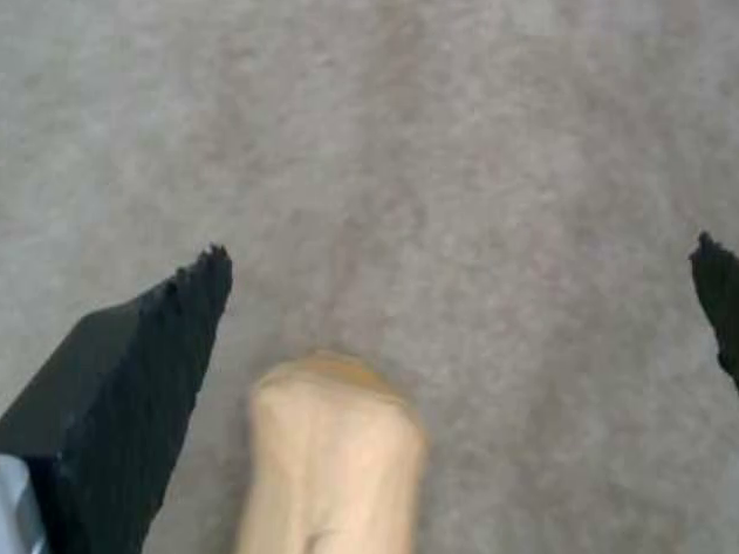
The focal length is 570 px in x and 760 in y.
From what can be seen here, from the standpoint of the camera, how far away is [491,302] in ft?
0.990

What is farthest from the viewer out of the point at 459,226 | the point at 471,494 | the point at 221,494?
the point at 459,226

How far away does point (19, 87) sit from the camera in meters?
0.311

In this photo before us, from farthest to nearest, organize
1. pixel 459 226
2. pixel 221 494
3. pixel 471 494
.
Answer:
pixel 459 226, pixel 471 494, pixel 221 494

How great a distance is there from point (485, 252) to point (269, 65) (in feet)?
0.463

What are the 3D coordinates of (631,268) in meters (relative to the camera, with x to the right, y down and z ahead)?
(0.148, -0.004, 0.309)

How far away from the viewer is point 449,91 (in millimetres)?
322

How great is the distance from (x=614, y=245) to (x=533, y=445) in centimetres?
9.7

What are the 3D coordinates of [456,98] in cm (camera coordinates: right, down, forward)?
(5.0, -7.7, 32.2)

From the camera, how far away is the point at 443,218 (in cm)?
31.0

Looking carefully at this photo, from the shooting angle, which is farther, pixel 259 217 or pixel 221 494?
pixel 259 217

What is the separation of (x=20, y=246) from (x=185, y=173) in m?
0.081

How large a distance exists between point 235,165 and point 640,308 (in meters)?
0.228

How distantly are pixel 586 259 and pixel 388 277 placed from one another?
0.366 ft

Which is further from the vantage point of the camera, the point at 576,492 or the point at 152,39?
the point at 152,39

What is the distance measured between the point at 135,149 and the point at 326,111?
0.102 m

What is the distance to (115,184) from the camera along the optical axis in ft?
1.003

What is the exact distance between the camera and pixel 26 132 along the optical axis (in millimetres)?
307

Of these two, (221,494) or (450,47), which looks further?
(450,47)

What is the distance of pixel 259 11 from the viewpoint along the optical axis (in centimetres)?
32.2

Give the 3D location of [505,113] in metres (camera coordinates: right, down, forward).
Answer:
(0.079, -0.071, 0.322)

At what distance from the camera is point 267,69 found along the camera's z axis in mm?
317

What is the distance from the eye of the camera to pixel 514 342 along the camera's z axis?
29.8 cm
